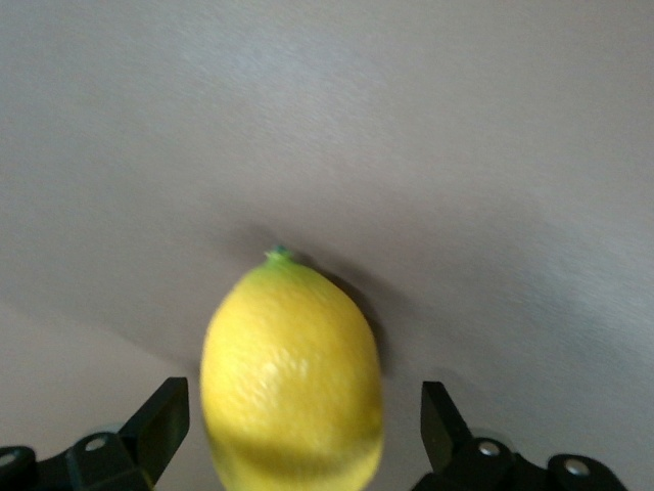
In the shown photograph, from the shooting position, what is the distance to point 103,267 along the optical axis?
0.168m

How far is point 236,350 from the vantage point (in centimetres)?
12.3

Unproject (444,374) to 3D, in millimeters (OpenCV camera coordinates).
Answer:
(47, 52, 164)

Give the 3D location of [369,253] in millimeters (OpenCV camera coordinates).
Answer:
(15, 1, 157)

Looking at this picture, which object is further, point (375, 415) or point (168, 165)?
point (168, 165)

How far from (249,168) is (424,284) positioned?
0.272 feet

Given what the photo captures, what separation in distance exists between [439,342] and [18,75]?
7.83 inches

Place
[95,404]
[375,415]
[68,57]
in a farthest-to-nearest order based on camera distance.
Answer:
[95,404]
[68,57]
[375,415]

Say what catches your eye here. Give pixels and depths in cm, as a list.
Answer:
- small oval yellow lemon [292,373]: 11.8 cm

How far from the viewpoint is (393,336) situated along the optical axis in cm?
16.3

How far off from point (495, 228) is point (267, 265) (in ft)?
0.286

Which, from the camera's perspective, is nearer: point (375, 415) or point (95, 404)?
point (375, 415)

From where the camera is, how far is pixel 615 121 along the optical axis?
140mm

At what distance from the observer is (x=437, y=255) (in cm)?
15.5

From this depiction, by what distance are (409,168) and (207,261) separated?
0.089 m

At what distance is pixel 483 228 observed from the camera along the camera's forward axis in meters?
0.152

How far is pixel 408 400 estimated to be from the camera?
0.550 ft

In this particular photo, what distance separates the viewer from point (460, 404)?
0.544ft
